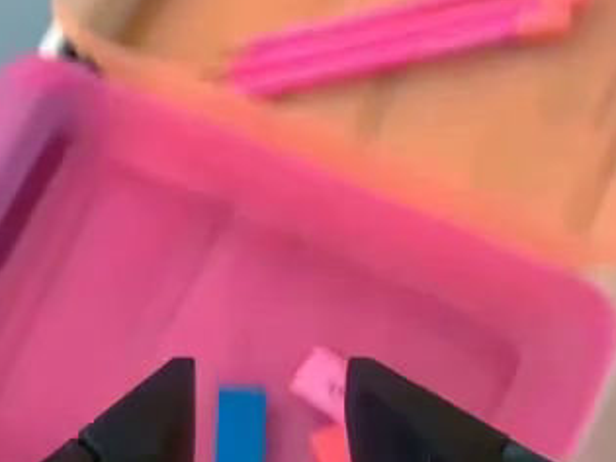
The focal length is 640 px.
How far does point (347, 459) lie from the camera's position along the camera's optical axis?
0.257 metres

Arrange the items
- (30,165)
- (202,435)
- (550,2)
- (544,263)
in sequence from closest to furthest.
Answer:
(544,263) < (202,435) < (30,165) < (550,2)

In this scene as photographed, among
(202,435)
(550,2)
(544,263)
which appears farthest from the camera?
(550,2)

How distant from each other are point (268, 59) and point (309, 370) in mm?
152

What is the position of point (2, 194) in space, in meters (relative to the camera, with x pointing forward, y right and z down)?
(0.285, -0.144, -0.017)

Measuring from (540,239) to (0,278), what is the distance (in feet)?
0.815

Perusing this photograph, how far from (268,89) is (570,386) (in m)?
0.185

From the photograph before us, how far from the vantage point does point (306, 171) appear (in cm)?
24.4

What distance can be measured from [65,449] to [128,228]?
0.798 ft

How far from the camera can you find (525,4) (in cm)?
31.6

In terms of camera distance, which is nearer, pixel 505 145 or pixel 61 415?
pixel 61 415

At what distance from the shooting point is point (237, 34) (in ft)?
1.074

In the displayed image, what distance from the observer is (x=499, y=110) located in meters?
0.309

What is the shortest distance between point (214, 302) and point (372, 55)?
0.139 m

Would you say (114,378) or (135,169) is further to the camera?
(135,169)

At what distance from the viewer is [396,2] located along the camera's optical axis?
32.3cm

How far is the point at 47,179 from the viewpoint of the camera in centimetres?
30.6

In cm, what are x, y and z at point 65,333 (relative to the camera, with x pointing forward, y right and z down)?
(28.5, -11.5, 4.8)

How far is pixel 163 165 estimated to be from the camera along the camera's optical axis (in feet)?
0.997

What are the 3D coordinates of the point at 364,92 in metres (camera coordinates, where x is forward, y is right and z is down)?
(0.315, 0.026, -0.065)

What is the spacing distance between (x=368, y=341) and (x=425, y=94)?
0.393 feet

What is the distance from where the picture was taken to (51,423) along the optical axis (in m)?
0.272
